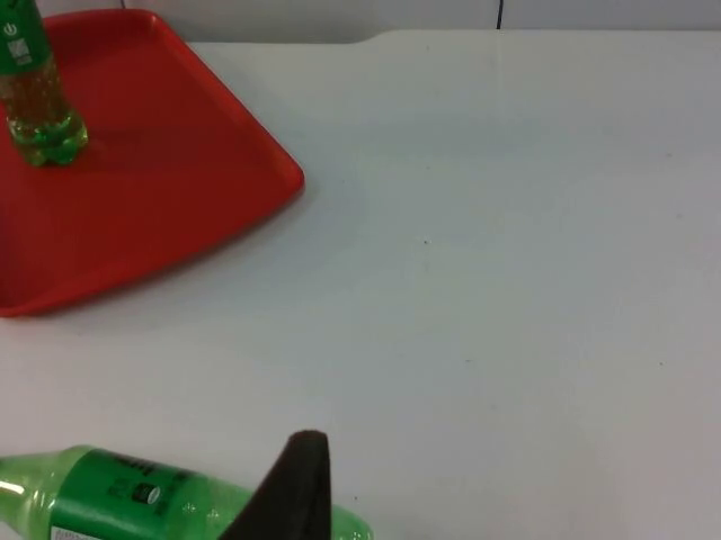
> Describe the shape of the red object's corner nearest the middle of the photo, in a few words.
Rounded
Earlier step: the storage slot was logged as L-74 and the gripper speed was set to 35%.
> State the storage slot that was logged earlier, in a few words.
Slot L-74
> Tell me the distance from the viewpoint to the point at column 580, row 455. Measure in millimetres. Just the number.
411
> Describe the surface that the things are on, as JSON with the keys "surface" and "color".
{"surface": "smooth, flat tabletop", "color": "white"}
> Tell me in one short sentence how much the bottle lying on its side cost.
I can't tell what that bottle cost from the photo.
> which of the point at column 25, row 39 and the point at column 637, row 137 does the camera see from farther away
point at column 637, row 137
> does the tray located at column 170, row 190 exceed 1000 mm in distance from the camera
No
